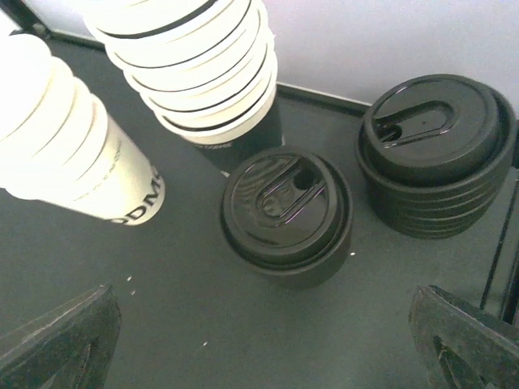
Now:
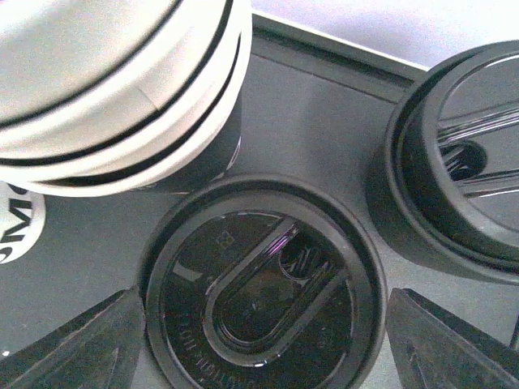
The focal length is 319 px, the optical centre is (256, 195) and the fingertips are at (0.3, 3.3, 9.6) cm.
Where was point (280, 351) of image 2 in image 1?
[290, 217]
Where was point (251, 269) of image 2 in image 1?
[278, 183]
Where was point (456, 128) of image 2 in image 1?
[384, 119]
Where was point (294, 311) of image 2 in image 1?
[299, 202]
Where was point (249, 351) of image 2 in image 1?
[275, 219]
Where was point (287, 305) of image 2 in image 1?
[296, 200]
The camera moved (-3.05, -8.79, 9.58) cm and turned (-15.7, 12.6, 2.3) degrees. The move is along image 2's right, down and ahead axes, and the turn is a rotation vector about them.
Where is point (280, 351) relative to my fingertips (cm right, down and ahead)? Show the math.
In image 1: (290, 217)
Lens distortion: small
Without the rotation = (290, 217) rotated by (15.7, -12.6, -2.3) degrees = (218, 128)
Parallax in y = 128 - 351 = -223 px
Pixels from centre = 128 - 195 = -67 px
Depth = (focal length * move down - pixels from centre * move ahead) / parallax = (319 * (-8.79) - (-67) * 9.58) / (-223) = (-2804.01 - (-641.86)) / (-223) = -2162.15 / (-223) = 9.7 cm
Right of the camera = (x - centre x) * depth / focal length = (280 - 256) * 9.7 / 319 = 0.7 cm
Down from the camera = (y - centre y) * depth / focal length = (351 - 195) * 9.7 / 319 = 4.7 cm
From the fingertips = (right, down, depth) - fingertips = (0.7, 4.7, 9.7) - (0.3, 3.3, 9.6) = (0.4, 1.4, 0.1) cm
Would the fingertips close on that exact spot? maybe
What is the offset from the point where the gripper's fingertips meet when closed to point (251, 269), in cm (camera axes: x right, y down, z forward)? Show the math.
In image 1: (278, 183)
Lens distortion: small
Without the rotation = (278, 183) rotated by (15.7, -12.6, -2.3) degrees = (204, 92)
Parallax in y = 92 - 269 = -177 px
Pixels from centre = 92 - 195 = -103 px
Depth = (focal length * move down - pixels from centre * move ahead) / parallax = (319 * (-8.79) - (-103) * 9.58) / (-177) = (-2804.01 - (-986.74)) / (-177) = -1817.27 / (-177) = 10.3 cm
Right of the camera = (x - centre x) * depth / focal length = (251 - 256) * 10.3 / 319 = -0.2 cm
Down from the camera = (y - centre y) * depth / focal length = (269 - 195) * 10.3 / 319 = 2.4 cm
From the fingertips = (right, down, depth) - fingertips = (-0.2, 2.4, 10.3) - (0.3, 3.3, 9.6) = (-0.5, -0.9, 0.7) cm
Would the fingertips close on that exact spot? maybe
